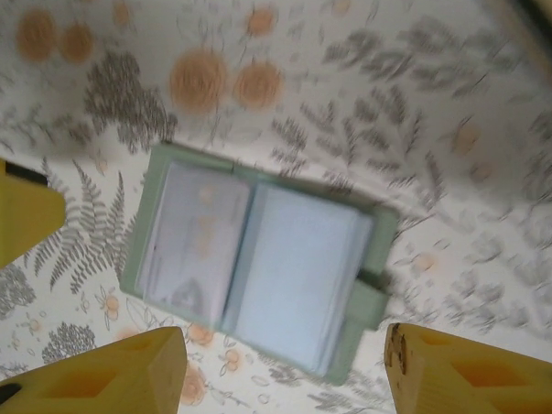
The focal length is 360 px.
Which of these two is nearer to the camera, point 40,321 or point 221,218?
point 221,218

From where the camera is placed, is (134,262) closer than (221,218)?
No

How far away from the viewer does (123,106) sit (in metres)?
0.247

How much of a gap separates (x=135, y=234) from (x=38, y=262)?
0.314ft

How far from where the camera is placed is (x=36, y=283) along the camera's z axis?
0.281m

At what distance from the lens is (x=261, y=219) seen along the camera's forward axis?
0.208 metres

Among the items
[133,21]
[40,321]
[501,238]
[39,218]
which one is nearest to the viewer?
[39,218]

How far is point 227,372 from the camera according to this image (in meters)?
0.230

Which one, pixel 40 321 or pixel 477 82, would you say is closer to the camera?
pixel 477 82

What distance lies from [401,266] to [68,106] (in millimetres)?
255

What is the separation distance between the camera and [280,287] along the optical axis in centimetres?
20.3

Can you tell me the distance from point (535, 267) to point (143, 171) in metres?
0.236

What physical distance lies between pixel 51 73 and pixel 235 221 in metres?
0.188

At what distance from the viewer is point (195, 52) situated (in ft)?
0.746

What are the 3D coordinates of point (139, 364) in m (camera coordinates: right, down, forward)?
(-0.027, 0.031, 0.071)

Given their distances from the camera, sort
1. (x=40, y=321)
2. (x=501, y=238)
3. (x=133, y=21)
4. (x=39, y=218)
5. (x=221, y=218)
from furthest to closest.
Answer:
(x=40, y=321) → (x=133, y=21) → (x=221, y=218) → (x=501, y=238) → (x=39, y=218)

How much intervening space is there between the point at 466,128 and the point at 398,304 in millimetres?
99

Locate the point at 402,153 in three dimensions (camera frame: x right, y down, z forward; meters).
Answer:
(0.068, -0.029, 0.191)

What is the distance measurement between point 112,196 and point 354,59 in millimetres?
185

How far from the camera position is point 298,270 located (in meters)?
0.199

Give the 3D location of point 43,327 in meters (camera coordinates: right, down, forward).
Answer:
(-0.182, 0.094, 0.280)

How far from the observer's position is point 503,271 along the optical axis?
0.177 metres

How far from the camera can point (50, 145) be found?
27.0cm
